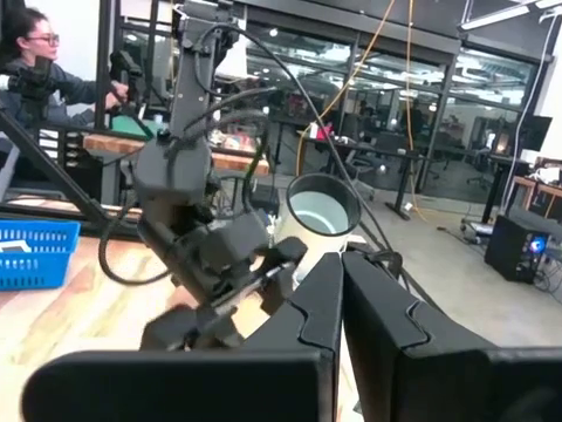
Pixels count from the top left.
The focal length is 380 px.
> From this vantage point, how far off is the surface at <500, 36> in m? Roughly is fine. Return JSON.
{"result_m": 4.5}
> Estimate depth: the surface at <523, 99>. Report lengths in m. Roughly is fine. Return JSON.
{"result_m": 4.6}
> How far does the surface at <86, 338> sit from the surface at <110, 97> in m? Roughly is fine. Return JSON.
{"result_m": 1.6}
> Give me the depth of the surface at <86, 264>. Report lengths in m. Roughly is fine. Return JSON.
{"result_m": 0.6}
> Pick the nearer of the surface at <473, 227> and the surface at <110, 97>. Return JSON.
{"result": "surface at <110, 97>"}
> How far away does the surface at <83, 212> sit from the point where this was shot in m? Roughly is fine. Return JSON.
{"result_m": 0.7}
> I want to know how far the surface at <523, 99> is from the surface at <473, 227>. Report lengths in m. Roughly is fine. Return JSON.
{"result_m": 1.9}
